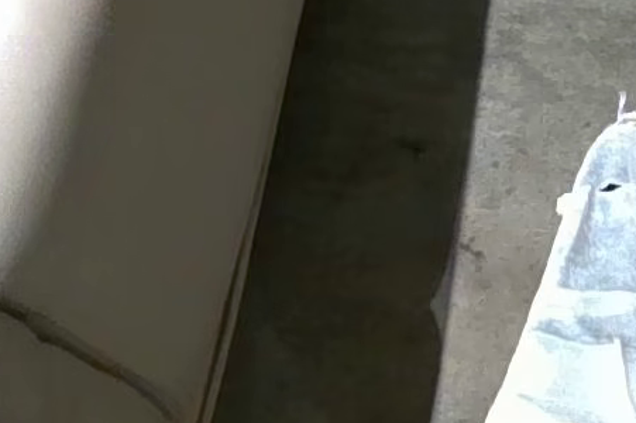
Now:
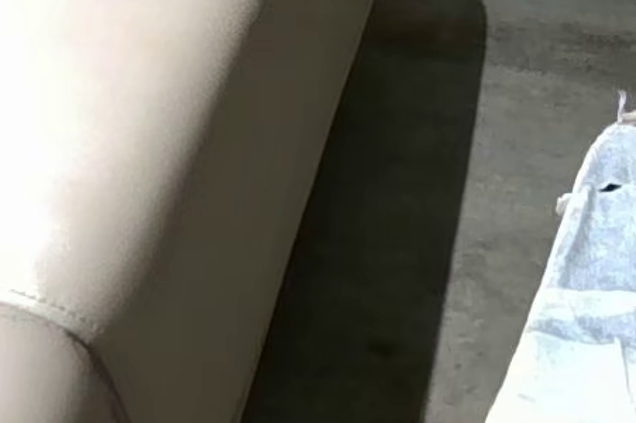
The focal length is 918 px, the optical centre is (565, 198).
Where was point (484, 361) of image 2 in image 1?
[525, 160]
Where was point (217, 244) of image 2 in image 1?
[171, 102]
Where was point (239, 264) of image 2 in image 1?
[210, 110]
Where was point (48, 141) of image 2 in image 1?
out of view
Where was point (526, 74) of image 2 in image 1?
out of view
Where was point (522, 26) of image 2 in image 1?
out of view
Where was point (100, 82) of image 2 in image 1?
out of view
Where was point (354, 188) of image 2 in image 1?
out of view
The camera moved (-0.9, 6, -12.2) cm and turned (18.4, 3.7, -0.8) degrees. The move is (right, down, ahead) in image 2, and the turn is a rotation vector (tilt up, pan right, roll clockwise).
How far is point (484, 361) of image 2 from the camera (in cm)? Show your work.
In image 1: (525, 160)
Lens distortion: small
With the camera's turn undone = (525, 160) rotated by (-18.4, -3.7, 0.8) degrees = (460, 461)
Shift in y = 461 - 361 = 100 px
Pixels from centre = 461 - 198 = 263 px
Depth = (focal length · move down - pixels from centre · move ahead) / shift = (918 · 6 - 263 · (-12.2)) / 100 = (5508 - (-3208.6)) / 100 = 8716.6 / 100 = 87.2 cm
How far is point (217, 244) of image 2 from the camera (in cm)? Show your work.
In image 1: (171, 102)
Lens distortion: small
With the camera's turn undone = (171, 102) rotated by (-18.4, -3.7, 0.8) degrees = (90, 396)
Shift in y = 396 - 244 = 152 px
Pixels from centre = 396 - 198 = 198 px
Depth = (focal length · move down - pixels from centre · move ahead) / shift = (918 · 6 - 198 · (-12.2)) / 152 = (5508 - (-2415.6)) / 152 = 7923.6 / 152 = 52.1 cm
